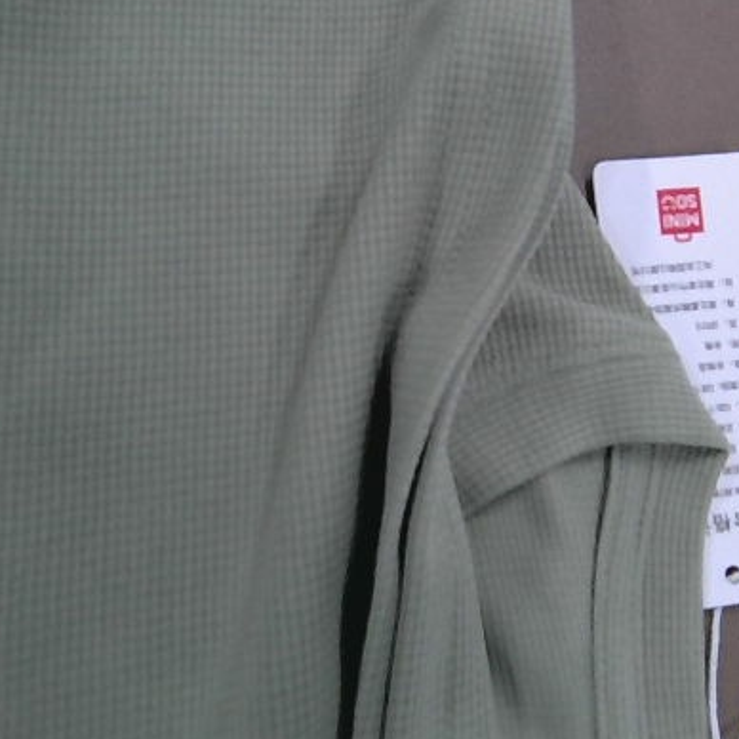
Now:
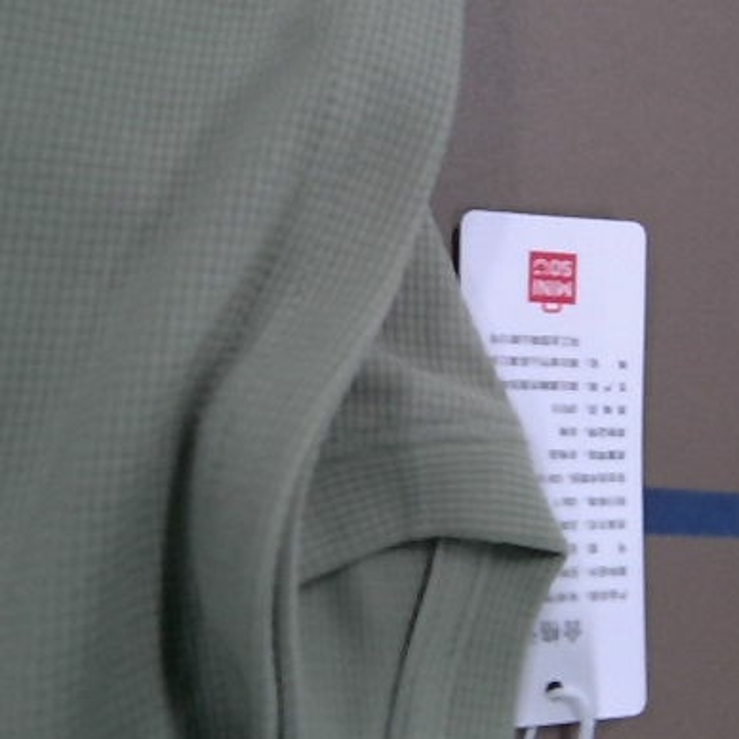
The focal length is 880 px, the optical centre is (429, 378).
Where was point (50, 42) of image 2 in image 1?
[242, 72]
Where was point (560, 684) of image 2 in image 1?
[738, 568]
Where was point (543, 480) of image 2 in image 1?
[697, 390]
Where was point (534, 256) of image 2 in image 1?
[661, 194]
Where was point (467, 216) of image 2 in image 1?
[597, 167]
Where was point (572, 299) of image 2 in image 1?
[700, 228]
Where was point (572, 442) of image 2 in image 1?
[718, 355]
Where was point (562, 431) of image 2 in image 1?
[708, 345]
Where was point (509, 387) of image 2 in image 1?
[655, 311]
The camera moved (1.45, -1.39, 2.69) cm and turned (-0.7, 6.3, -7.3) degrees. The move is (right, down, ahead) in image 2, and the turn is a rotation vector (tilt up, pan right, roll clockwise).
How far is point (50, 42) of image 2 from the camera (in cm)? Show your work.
In image 1: (242, 72)
Lens distortion: small
Without the rotation = (242, 72) rotated by (0.7, -6.3, 7.3) degrees = (180, 23)
Parallax in x = 180 − 50 = 130 px
Pixels from centre = 180 − 429 = -249 px
Depth = (focal length × move right − pixels from centre × move ahead) ÷ parallax = (880 × 1.45 − (-249) × 2.69) ÷ 130 = (1276 − (-669.81)) ÷ 130 = 1945.81 ÷ 130 = 15.0 cm
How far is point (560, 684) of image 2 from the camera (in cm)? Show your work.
In image 1: (738, 568)
Lens distortion: small
Without the rotation = (738, 568) rotated by (0.7, -6.3, 7.3) degrees = (608, 582)
Parallax in y = 582 − 684 = -102 px
Pixels from centre = 582 − 378 = 204 px
Depth = (focal length × move down − pixels from centre × move ahead) ÷ parallax = (880 × (-1.39) − 204 × 2.69) ÷ (-102) = (-1223.2 − 548.76) ÷ (-102) = -1771.96 ÷ (-102) = 17.4 cm
